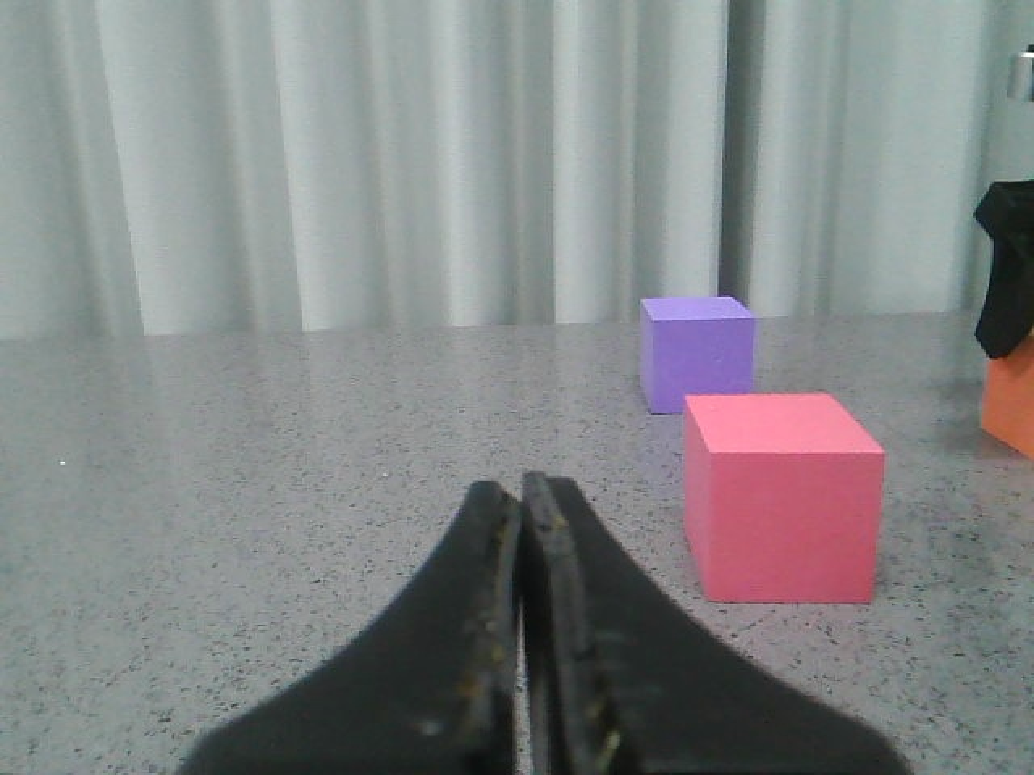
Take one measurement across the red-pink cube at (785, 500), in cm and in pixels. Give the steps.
Real size ≈ 8.2 cm
Endpoints: (785, 394), (785, 601)
Size in the image = 601 − 394 = 207 px
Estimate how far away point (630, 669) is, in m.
0.067
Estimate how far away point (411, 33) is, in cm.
67.2
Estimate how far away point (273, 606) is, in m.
0.304
